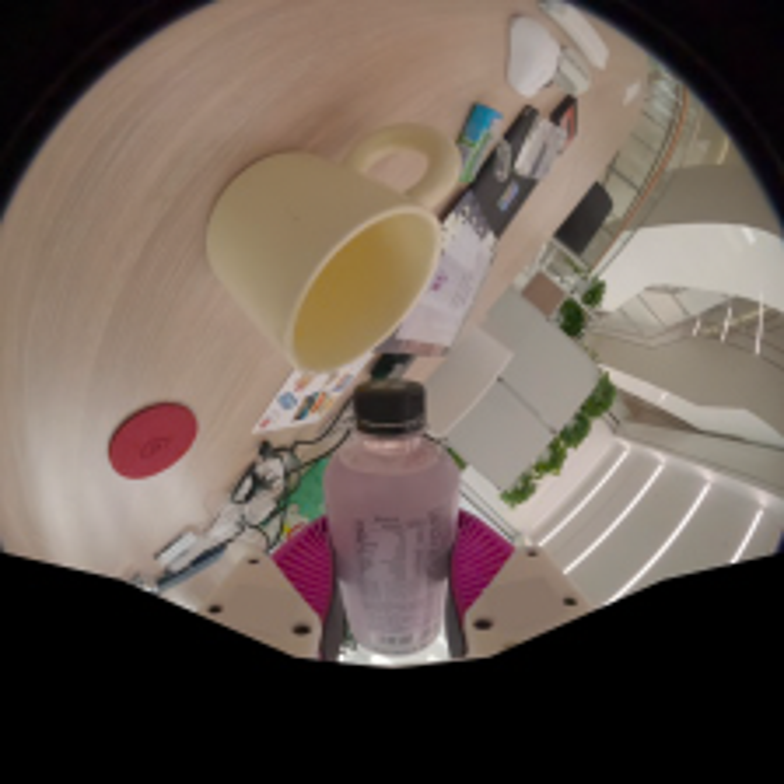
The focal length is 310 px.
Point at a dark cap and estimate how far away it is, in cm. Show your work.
Pixel: (393, 407)
Endpoints: (355, 406), (425, 406)
Span in the image = 425 − 355 = 70 px
Real span ≈ 2.3 cm
Depth = focal length × real span ÷ span in the image = 310 × 2.3 ÷ 70 = 10.2 cm
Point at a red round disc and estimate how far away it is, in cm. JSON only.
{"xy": [152, 439], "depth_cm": 18.2}
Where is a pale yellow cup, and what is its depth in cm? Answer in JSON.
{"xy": [323, 253], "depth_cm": 9.3}
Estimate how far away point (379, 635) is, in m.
0.11
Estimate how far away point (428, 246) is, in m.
0.14
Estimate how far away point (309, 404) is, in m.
0.38
